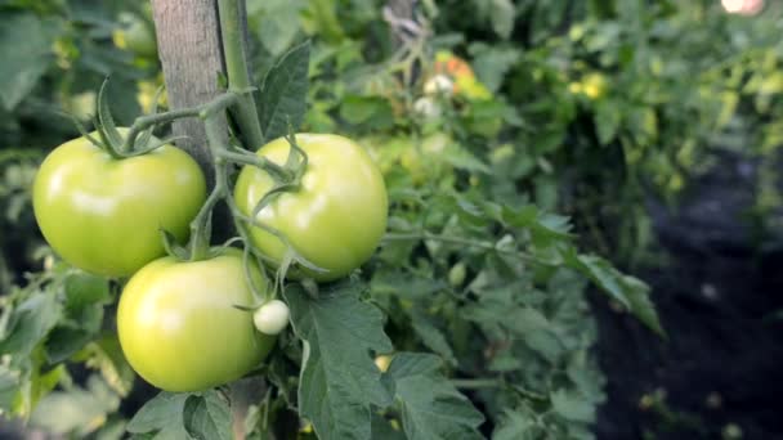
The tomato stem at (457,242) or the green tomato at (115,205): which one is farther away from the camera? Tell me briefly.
The tomato stem is the farther one.

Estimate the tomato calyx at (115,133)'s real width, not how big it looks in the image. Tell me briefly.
1.8 inches or so.

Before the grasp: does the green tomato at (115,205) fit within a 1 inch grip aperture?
No.

